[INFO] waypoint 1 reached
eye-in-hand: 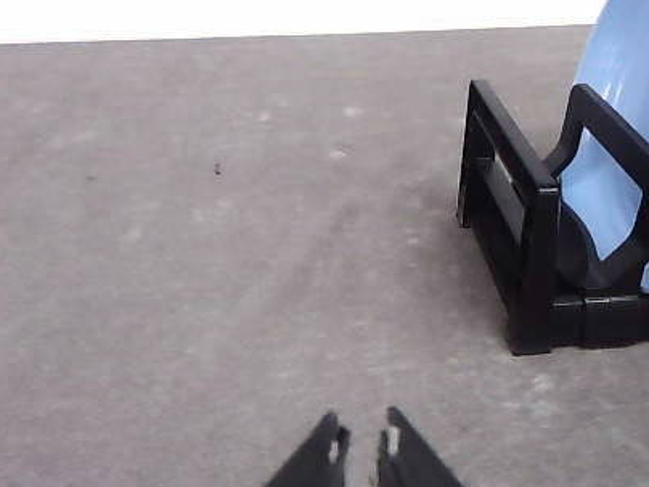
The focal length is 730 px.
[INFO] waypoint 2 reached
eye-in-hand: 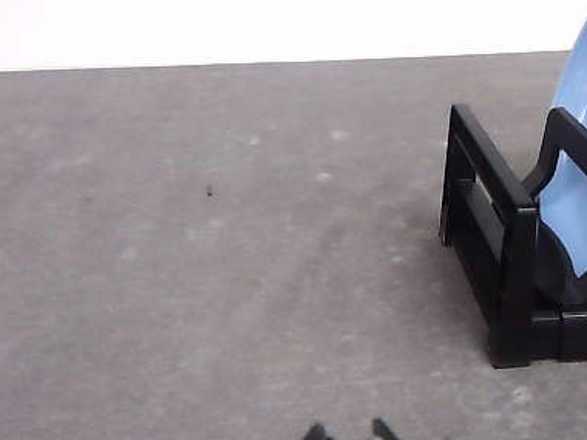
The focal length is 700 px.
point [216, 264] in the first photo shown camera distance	37.4 cm.
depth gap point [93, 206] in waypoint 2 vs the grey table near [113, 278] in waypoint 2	7.6 cm.
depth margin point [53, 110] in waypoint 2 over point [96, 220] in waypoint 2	17.7 cm.
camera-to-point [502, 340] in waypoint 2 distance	29.8 cm.
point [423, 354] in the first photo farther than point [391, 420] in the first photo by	5.1 cm.
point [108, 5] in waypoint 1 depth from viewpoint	69.8 cm.
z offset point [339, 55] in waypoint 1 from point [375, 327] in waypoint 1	33.5 cm.
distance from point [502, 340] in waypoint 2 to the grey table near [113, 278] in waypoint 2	20.6 cm.
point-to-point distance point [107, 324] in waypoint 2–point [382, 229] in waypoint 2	16.6 cm.
